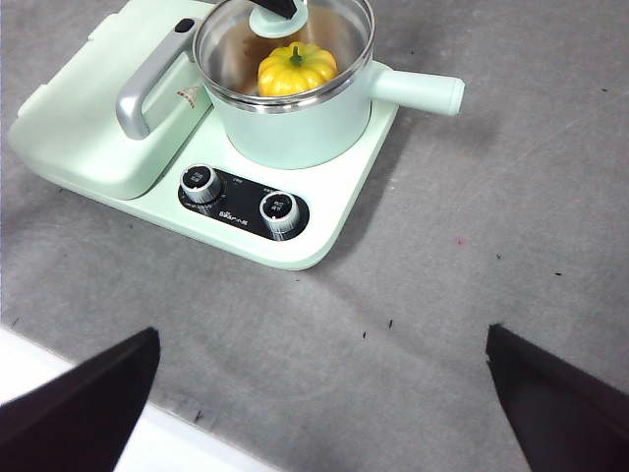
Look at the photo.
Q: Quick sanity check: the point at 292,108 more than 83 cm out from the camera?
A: No.
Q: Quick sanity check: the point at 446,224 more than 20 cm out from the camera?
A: Yes.
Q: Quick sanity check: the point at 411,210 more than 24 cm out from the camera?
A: Yes.
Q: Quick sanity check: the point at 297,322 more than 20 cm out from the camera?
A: Yes.
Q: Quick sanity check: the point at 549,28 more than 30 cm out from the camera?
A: Yes.
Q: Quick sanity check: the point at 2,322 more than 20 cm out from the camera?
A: Yes.
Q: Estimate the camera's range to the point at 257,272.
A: Depth: 44.2 cm.
